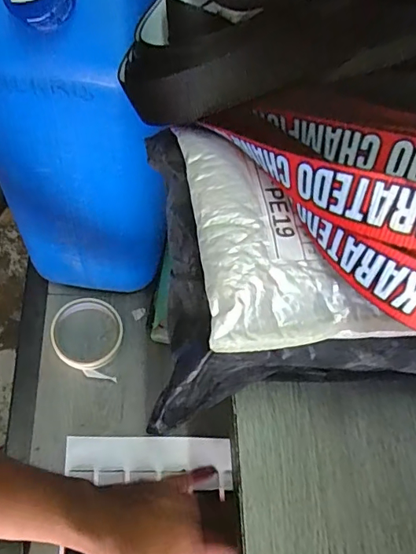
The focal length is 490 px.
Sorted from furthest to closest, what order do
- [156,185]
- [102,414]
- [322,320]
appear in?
1. [102,414]
2. [156,185]
3. [322,320]

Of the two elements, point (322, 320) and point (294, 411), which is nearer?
point (322, 320)

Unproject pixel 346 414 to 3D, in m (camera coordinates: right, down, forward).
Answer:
(0.084, 0.087, 0.319)

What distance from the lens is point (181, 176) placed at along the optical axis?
281mm

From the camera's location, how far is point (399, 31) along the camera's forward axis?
11.95 inches

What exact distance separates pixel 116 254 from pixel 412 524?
355mm

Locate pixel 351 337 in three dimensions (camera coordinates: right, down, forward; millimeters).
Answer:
(64, 28, 236)

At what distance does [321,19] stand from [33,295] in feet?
1.555

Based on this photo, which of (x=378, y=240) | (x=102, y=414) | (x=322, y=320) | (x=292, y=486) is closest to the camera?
(x=378, y=240)

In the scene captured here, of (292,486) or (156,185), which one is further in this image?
(156,185)

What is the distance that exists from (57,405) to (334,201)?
46.6 centimetres

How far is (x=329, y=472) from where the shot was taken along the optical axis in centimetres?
30.2

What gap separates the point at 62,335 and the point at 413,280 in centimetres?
48.7

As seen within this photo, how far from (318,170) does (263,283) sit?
5.4 centimetres

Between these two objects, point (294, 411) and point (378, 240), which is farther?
point (294, 411)

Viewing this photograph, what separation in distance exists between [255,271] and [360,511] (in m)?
0.168

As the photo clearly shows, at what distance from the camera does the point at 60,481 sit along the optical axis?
410mm

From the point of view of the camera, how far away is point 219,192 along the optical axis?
25.2 cm

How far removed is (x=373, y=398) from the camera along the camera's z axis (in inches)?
12.82

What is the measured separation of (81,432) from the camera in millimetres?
554

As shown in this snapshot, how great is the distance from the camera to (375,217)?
0.655 feet

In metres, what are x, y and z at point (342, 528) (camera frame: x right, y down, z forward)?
(0.074, 0.144, 0.289)

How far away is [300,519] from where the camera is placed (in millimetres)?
287
